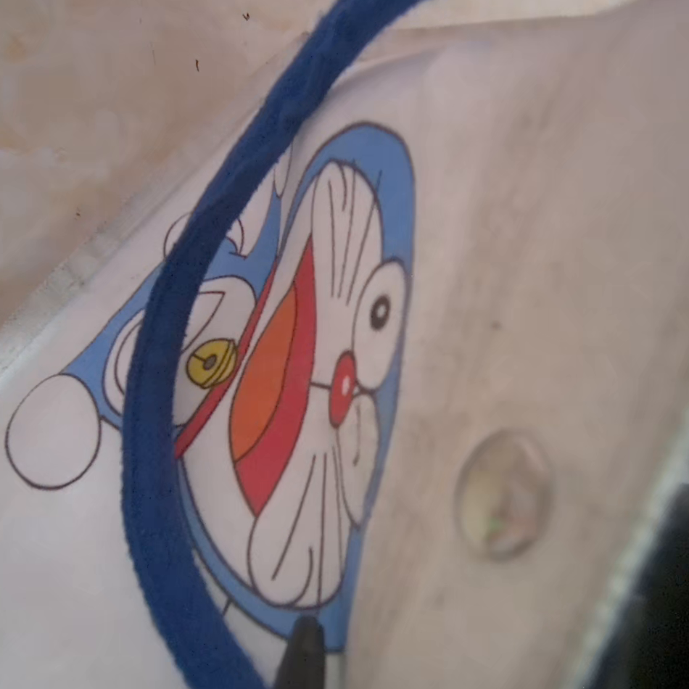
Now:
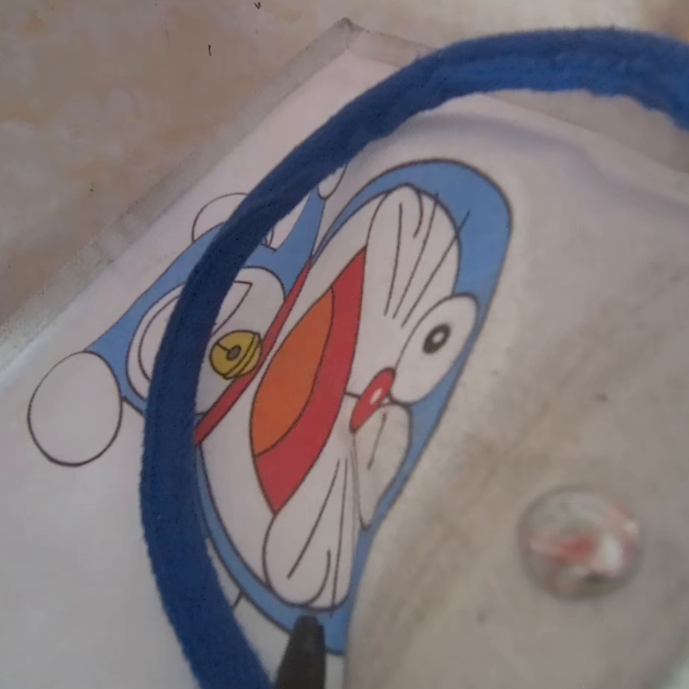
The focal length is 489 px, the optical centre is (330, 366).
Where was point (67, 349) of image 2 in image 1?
[43, 373]
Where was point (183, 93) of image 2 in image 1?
[171, 110]
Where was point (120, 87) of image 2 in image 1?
[105, 107]
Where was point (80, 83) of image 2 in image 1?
[64, 105]
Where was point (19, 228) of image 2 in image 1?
[4, 256]
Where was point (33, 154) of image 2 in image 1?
[17, 180]
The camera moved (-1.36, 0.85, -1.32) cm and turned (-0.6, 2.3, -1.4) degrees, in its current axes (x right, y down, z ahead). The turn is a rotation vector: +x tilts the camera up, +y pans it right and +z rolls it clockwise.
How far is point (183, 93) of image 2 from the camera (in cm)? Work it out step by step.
In image 1: (171, 110)
Lens distortion: small, but non-square pixels can throw off triangulation
Depth: about 30.5 cm
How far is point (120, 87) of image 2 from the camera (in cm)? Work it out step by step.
In image 1: (105, 107)
Lens distortion: small, but non-square pixels can throw off triangulation
Depth: about 29.0 cm
